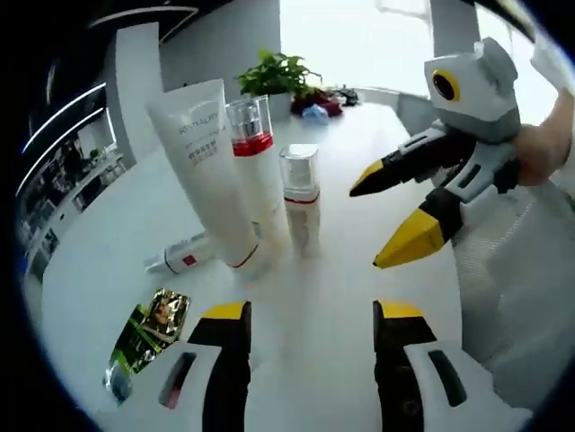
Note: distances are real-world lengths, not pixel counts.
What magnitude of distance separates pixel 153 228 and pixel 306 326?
0.309 metres

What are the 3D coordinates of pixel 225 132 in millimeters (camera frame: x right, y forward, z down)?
(-57, 115, -62)

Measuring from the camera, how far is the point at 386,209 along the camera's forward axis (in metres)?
0.273

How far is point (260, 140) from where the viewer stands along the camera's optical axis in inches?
5.84

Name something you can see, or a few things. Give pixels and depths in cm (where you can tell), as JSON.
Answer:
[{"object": "shiny foil sachet", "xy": [148, 333]}, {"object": "small white bottle", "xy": [181, 256], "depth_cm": 18.8}, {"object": "white table", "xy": [118, 234]}, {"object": "smaller clear-capped pump bottle", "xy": [301, 197]}, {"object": "red band", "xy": [253, 152]}, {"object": "tall white tube", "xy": [206, 161], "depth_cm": 10.6}]

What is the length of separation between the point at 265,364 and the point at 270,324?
0.040m

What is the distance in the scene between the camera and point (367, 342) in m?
0.138

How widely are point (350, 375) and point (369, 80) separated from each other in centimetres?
231.9

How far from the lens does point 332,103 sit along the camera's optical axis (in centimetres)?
76.7

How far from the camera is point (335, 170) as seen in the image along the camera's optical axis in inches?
14.54

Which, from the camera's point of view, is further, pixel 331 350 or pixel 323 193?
pixel 323 193

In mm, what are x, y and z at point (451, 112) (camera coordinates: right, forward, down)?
(115, 99, -86)

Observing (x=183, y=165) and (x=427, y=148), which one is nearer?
(x=183, y=165)

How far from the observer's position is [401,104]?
3.410ft

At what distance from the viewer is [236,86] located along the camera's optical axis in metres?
1.899

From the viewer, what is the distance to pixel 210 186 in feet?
0.376

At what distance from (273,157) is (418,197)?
26.1cm

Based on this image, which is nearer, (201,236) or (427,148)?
(427,148)
